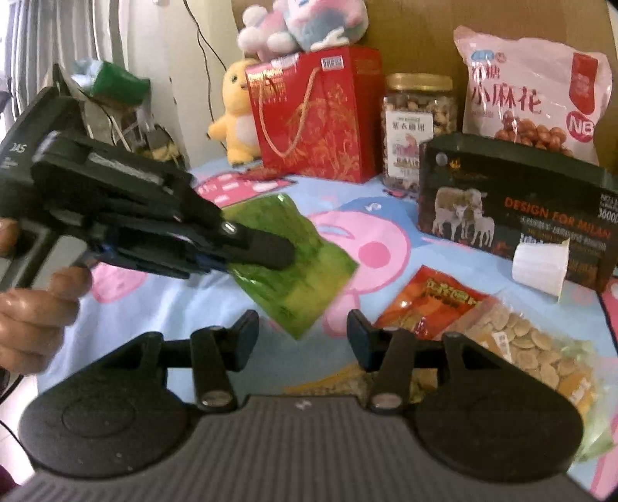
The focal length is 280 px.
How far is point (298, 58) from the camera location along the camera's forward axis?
1.132 ft

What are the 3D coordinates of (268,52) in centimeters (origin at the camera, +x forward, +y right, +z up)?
(39.0, -5.3, 31.8)

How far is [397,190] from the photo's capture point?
355 millimetres

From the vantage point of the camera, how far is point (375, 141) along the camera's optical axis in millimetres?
394

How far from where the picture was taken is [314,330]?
17.5 centimetres

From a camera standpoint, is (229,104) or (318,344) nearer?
(318,344)

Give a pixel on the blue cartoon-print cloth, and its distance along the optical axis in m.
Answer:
[216, 304], 0.209 m

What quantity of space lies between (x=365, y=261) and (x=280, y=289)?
0.345 feet

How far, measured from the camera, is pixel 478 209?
205mm

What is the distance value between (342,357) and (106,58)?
3.976 ft

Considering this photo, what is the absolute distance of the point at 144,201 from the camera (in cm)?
10.3

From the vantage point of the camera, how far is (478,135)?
29.4cm

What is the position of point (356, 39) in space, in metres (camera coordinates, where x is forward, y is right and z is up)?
(0.352, 0.085, 0.317)

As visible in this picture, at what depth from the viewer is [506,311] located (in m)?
0.151

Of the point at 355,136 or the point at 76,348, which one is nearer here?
the point at 76,348

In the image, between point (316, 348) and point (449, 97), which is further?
point (449, 97)

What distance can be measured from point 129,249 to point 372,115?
35.3 cm

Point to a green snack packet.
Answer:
(296,268)

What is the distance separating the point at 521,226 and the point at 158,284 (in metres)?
0.317
